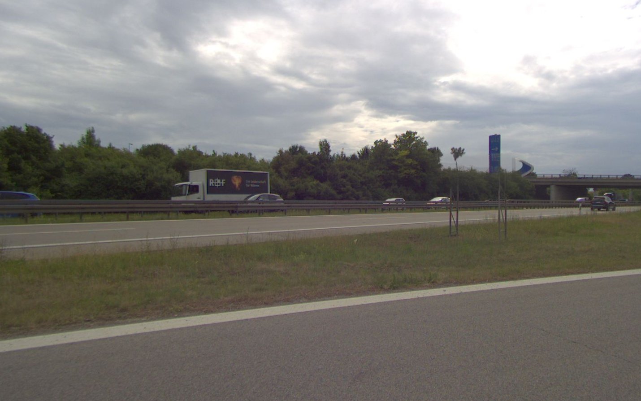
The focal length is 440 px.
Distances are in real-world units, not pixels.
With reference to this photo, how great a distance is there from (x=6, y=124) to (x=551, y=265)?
41.5 meters

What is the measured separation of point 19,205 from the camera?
18.2 metres

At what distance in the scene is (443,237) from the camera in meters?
14.2

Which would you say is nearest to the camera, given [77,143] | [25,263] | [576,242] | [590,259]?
[25,263]

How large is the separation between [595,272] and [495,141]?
7751 millimetres

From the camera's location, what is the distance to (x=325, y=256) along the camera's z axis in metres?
9.57

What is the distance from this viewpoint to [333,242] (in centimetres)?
1240

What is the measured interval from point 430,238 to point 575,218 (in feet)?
52.0

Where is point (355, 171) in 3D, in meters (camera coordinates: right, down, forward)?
(5.15, -4.17, 64.45)

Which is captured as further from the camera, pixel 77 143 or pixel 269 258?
pixel 77 143

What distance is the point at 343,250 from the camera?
10461 millimetres

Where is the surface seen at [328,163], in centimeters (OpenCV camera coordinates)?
(114, -508, 6174)

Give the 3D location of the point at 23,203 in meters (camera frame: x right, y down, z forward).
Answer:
(-11.92, 0.11, 18.35)

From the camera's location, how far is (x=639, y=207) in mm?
45002

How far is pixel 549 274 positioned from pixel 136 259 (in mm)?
7555

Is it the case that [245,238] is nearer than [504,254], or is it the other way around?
[504,254]

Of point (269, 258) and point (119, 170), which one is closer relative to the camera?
point (269, 258)

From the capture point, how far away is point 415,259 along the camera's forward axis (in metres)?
9.32

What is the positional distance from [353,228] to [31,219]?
522 inches

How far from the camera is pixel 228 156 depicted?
53448mm

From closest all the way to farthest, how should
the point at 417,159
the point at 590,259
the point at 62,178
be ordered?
the point at 590,259 < the point at 62,178 < the point at 417,159

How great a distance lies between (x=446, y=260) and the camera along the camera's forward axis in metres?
9.13

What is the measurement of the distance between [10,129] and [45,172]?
4114mm
